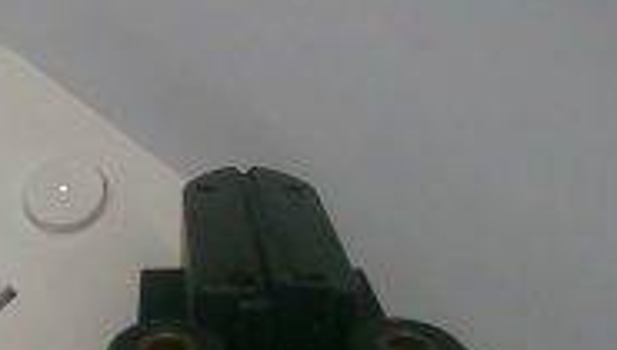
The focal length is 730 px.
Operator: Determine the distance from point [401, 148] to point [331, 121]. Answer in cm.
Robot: 1.7
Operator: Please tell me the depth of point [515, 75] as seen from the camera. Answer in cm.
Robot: 19.3
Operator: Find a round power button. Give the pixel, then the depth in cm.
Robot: [61, 195], 12.3cm
